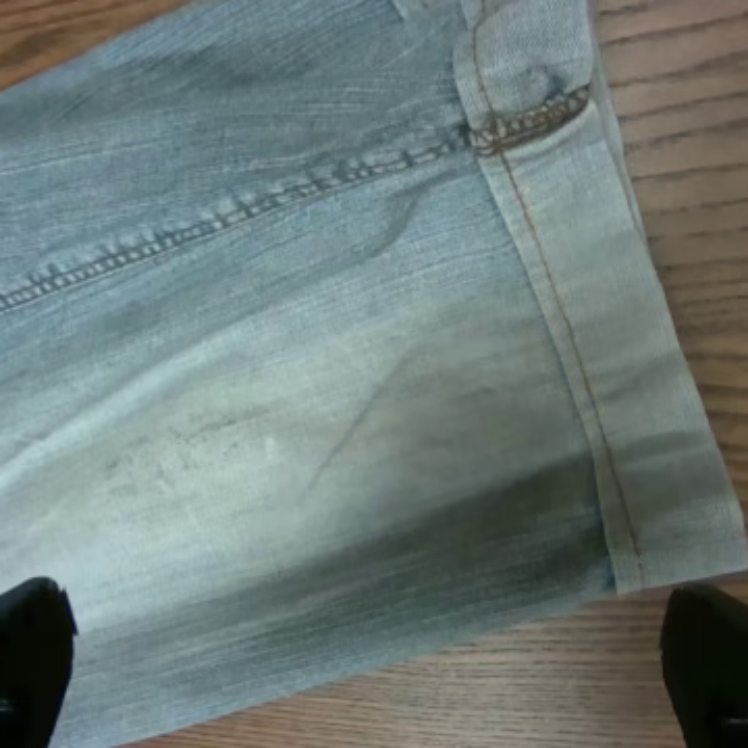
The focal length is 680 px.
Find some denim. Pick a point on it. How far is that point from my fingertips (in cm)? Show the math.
Where the fingertips would meet: pixel (364, 618), depth ≈ 9.5 cm
Denim: pixel (202, 343), depth ≈ 24.0 cm
Ahead = object depth − fingertip depth = 24.0 − 9.5 = 14.5 cm
Right of the fingertips ≈ -5.8 cm
Down from the fingertips ≈ -4.5 cm
Straight-line distance = √(ahead² + right² + down²) = √(14.5² + (-5.8)² + (-4.5)²) = 16.3 cm
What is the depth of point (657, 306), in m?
0.204
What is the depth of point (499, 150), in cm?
20.4
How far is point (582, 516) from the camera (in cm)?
21.9
